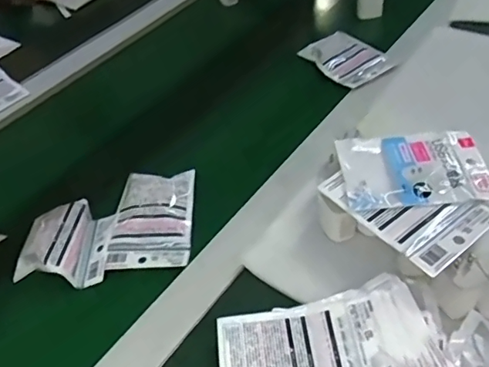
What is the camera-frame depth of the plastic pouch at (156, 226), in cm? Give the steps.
Opposite edges: (148, 174), (148, 268)
Actual size across the line of sight ≈ 10.7 cm
Apparent size = 268 − 174 = 94 px
Focal length ≈ 520 px
Distance = focal length × actual size ÷ apparent size = 520 × 10.7 ÷ 94 = 59.2 cm
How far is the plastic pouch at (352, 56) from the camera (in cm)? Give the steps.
Opposite edges: (297, 53), (395, 65)
Actual size across the line of sight ≈ 15.0 cm
Apparent size = √((395 − 297)² + (65 − 53)²) = 99 px
Distance = focal length × actual size ÷ apparent size = 520 × 15.0 ÷ 99 = 78.8 cm
